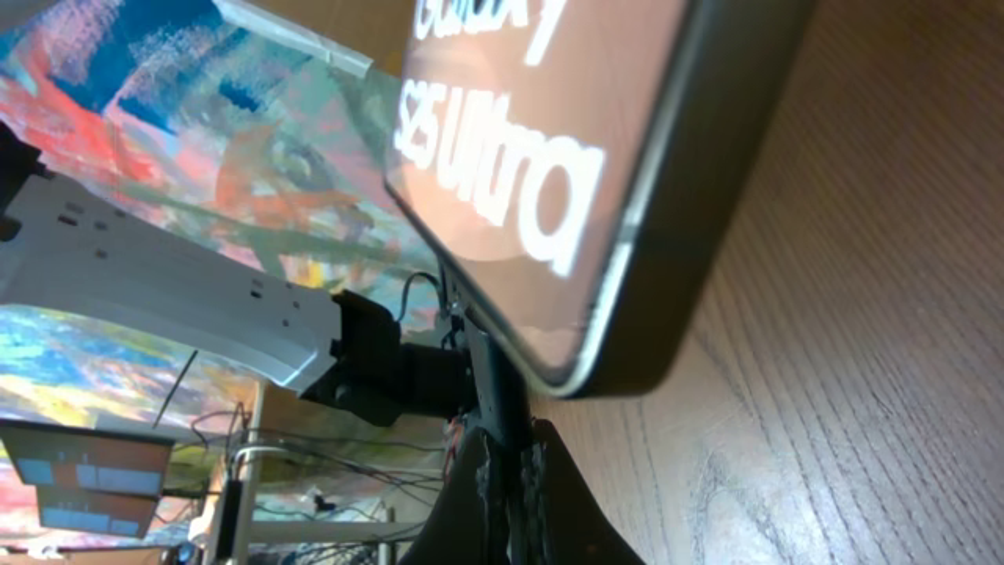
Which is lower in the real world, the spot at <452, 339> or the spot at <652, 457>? The spot at <652, 457>.
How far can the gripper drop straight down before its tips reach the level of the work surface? Roughly 0.205m.
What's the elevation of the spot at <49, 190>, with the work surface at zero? Roughly 0.329m.
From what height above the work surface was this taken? Roughly 0.262m.
